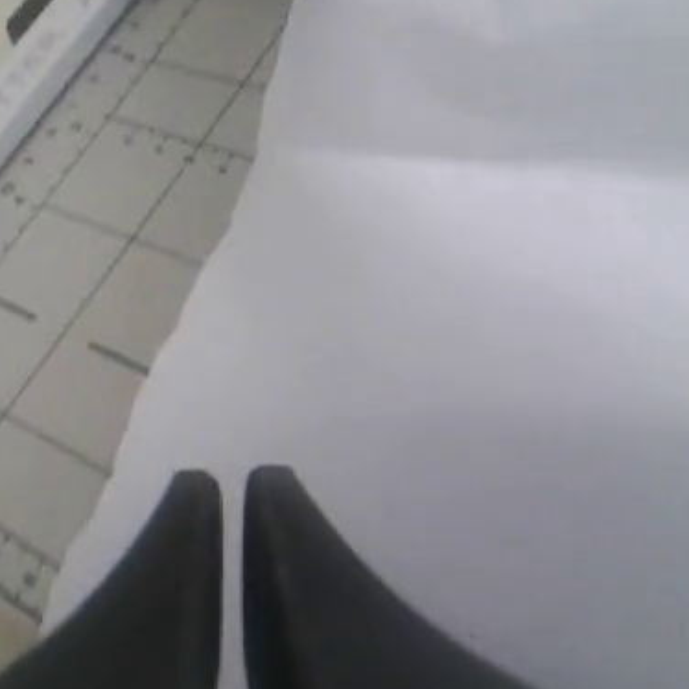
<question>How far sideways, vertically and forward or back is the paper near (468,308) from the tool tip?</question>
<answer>5.0 cm to the right; 1.3 cm up; 6.0 cm forward</answer>
